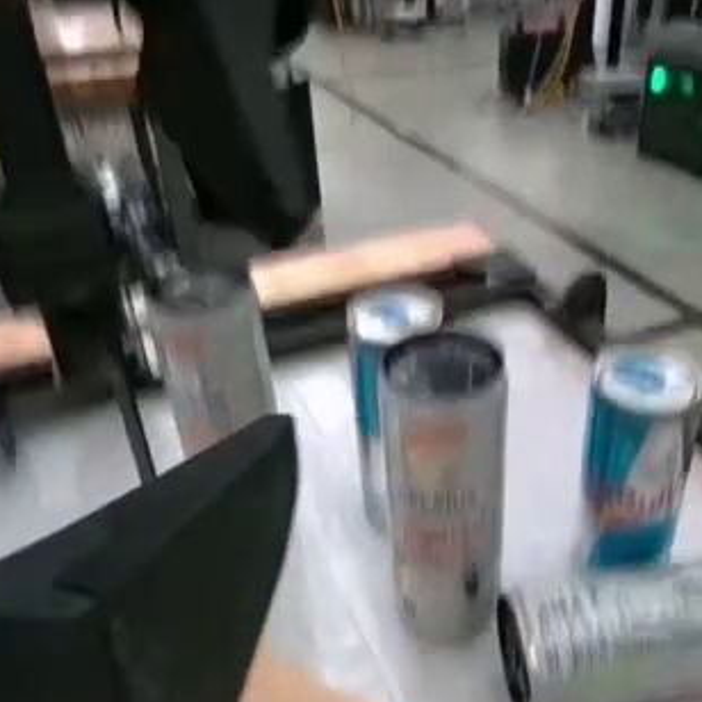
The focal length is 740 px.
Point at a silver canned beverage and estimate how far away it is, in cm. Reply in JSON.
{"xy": [648, 384], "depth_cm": 34.1}
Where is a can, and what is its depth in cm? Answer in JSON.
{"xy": [441, 390], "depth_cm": 30.5}
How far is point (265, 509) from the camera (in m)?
0.091
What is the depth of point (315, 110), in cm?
420.6
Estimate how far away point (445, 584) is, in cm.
35.4
